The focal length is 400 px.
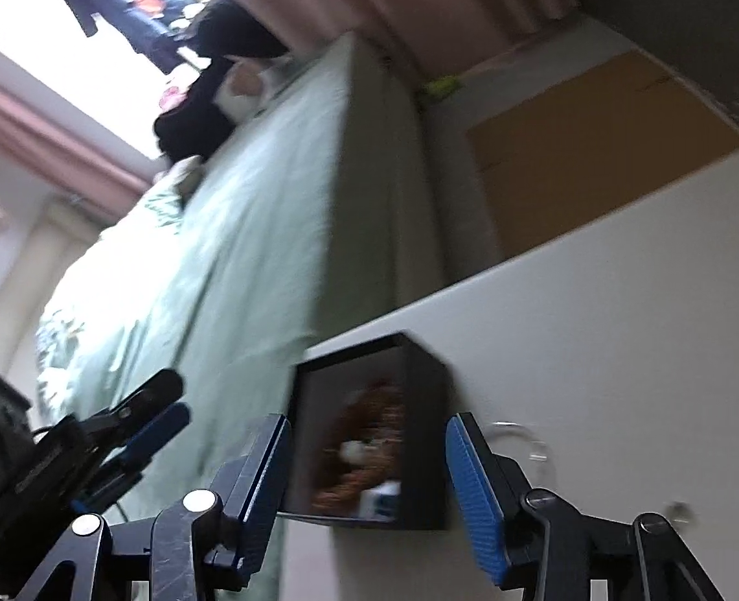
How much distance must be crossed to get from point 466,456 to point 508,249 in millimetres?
838

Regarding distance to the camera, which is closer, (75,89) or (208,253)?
(208,253)

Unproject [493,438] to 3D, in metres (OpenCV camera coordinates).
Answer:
(0.077, 0.084, 0.227)

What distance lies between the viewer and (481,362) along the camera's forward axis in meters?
0.262

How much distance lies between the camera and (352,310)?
503 millimetres

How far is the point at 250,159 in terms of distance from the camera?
1.064 m

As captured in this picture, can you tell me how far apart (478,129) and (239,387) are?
1099mm

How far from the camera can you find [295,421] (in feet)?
0.914

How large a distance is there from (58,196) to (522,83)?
2.489 metres

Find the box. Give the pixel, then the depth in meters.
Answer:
(429, 395), 0.243 meters

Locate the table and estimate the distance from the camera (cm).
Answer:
[652, 330], 18.7 cm

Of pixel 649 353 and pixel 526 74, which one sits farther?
pixel 526 74

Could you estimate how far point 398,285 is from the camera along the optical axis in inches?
25.02

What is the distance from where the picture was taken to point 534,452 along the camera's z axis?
204 millimetres

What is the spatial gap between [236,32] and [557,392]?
1.604 m

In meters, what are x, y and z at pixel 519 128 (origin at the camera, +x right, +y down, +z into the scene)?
(0.438, -0.511, 1.041)

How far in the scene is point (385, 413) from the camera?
248 millimetres

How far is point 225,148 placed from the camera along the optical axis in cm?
156.1

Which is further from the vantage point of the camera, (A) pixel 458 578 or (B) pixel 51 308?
(B) pixel 51 308
